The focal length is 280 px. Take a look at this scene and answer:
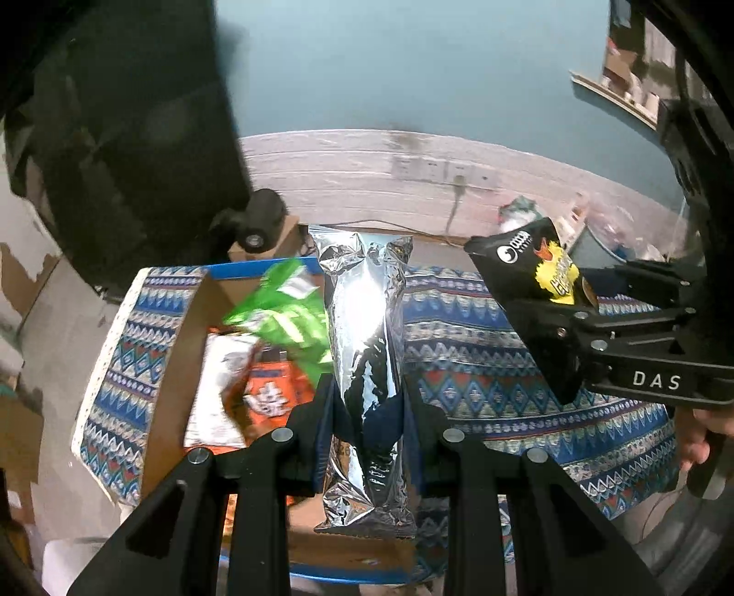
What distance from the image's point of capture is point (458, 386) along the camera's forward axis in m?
0.315

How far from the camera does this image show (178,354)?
24.8 cm

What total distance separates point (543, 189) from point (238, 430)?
1.038 m

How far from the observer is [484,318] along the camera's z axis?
381mm

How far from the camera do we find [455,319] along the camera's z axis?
373mm

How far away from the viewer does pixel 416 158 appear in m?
0.775

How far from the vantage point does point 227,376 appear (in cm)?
25.0

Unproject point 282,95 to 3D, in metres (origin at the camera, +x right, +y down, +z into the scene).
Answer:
(-0.243, -0.634, 0.630)

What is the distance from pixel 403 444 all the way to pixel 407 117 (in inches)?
33.02

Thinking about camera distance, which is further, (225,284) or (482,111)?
(482,111)

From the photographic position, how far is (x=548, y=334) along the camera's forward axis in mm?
122

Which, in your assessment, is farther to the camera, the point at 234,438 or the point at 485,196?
the point at 485,196

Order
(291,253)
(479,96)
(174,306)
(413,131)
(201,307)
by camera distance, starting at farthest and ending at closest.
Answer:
(291,253)
(413,131)
(479,96)
(174,306)
(201,307)

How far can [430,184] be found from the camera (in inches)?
33.09

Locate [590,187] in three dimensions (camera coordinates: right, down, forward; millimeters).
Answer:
(793, -428, 683)

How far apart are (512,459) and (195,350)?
32.0cm

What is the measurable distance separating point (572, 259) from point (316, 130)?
3.229ft
